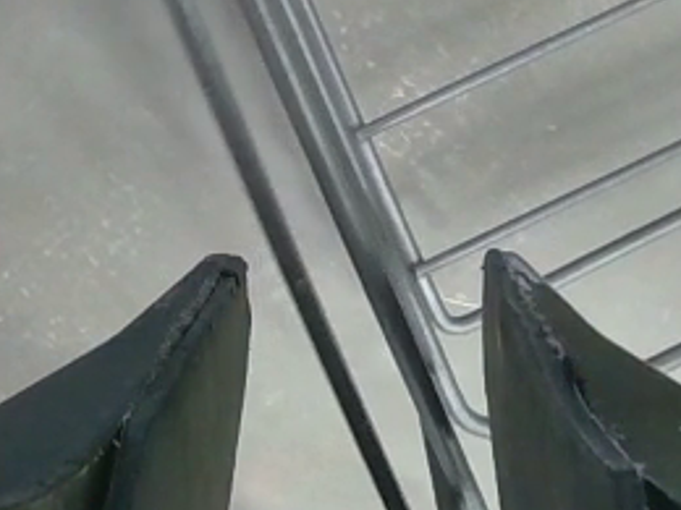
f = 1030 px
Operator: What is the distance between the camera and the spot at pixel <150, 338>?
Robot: Approximately 11.1 cm.
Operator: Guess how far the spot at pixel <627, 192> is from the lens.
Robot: About 22.3 cm from the camera.
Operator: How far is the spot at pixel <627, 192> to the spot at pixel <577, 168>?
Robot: Around 1.4 cm, point to point.
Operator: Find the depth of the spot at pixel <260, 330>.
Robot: Estimated at 21.9 cm.
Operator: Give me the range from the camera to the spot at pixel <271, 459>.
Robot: 23.3 cm.
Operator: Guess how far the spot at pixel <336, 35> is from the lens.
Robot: The depth is 19.6 cm.
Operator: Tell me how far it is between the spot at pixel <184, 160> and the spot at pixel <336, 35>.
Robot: Looks like 3.9 cm.
